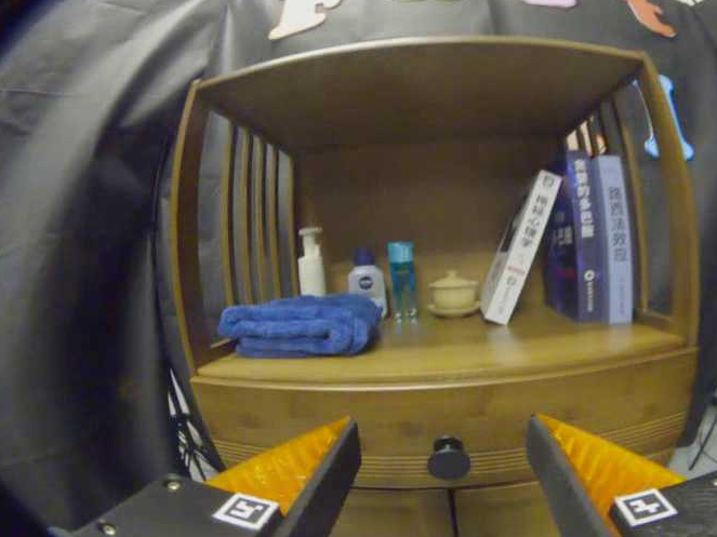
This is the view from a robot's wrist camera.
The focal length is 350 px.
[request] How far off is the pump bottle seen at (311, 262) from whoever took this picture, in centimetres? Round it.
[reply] 61 cm.
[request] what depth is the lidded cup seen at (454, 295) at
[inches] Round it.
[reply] 21 in.
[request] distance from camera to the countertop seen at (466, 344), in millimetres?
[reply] 379 mm.
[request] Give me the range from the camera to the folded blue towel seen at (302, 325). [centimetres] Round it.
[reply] 38 cm.
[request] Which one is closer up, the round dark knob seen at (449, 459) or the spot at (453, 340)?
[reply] The round dark knob seen at (449, 459).
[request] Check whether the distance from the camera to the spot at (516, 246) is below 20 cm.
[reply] No.
